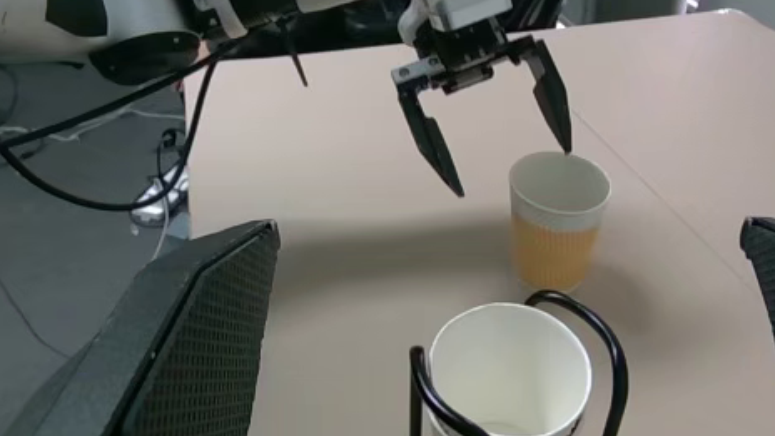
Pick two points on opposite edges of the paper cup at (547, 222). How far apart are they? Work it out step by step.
Actual size ≈ 5.8 cm
Edge pixels: (513, 222), (600, 222)
Size in pixels = 600 - 513 = 87 px
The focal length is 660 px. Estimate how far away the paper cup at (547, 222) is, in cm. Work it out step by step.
Depth = focal length · actual size / size in pixels = 660 · 5.8 / 87 = 44.0 cm
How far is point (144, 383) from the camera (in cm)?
6.3
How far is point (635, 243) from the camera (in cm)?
51.1
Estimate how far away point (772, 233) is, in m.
0.096
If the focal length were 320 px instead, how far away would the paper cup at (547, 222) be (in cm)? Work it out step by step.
Depth = focal length · actual size / size in pixels = 320 · 5.8 / 87 = 21.3 cm
